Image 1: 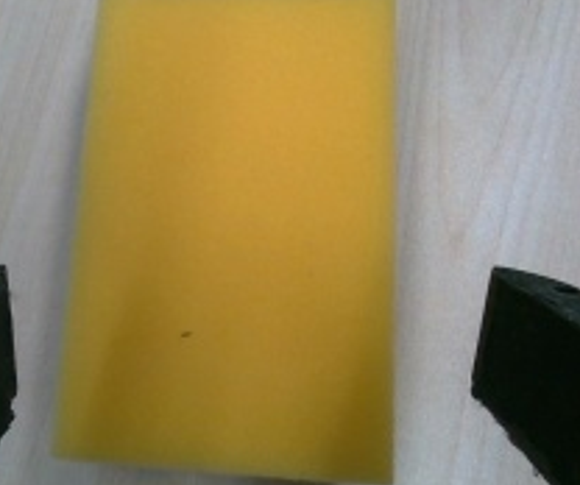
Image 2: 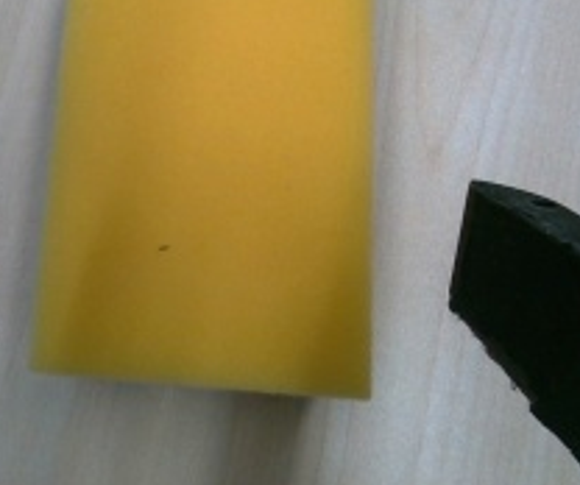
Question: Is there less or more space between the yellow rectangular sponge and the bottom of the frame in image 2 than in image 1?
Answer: more

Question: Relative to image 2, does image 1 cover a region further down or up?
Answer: up

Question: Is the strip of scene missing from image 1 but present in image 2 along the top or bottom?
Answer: bottom

